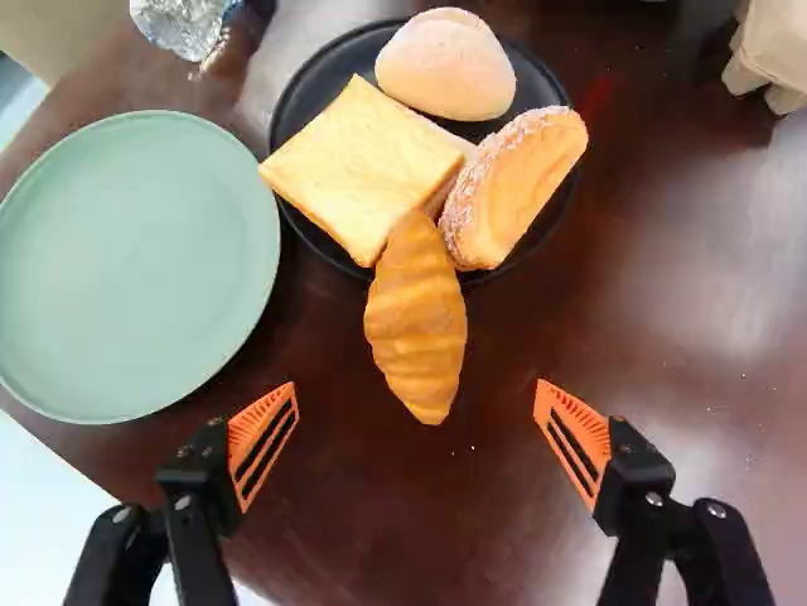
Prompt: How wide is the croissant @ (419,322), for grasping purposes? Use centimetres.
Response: Roughly 6.6cm

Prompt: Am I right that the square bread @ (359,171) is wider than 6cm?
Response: Yes

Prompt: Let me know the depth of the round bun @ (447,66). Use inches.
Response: Roughly 8.8in

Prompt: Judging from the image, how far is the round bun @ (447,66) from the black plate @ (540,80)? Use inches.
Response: Roughly 3.9in

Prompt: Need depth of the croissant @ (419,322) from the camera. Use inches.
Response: Roughly 7.2in

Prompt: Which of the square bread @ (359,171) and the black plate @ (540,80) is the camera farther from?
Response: The black plate

